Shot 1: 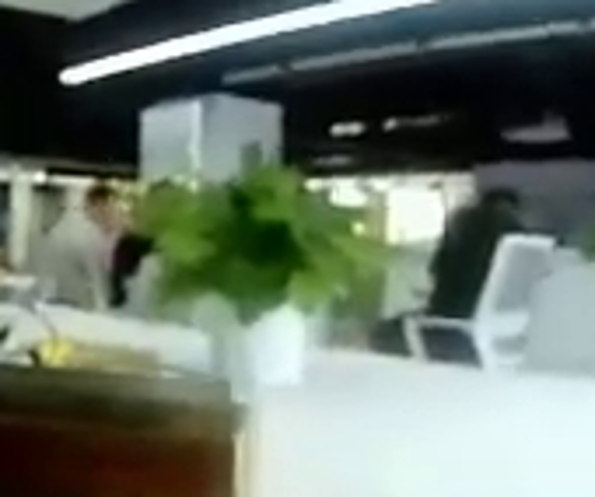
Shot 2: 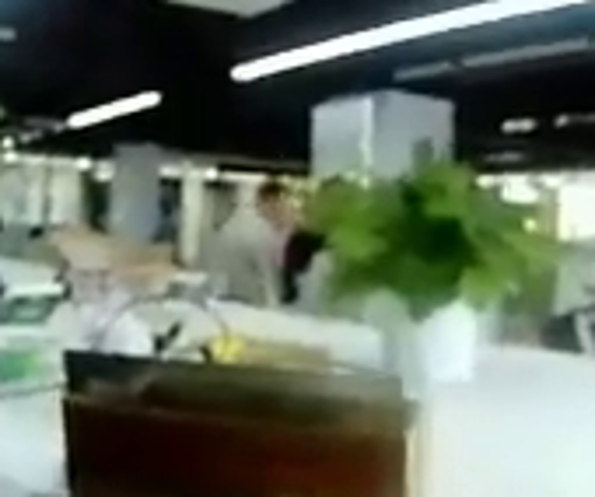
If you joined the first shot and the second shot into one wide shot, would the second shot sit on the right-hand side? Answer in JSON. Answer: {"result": "no"}
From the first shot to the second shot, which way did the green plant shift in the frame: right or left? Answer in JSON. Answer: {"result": "right"}
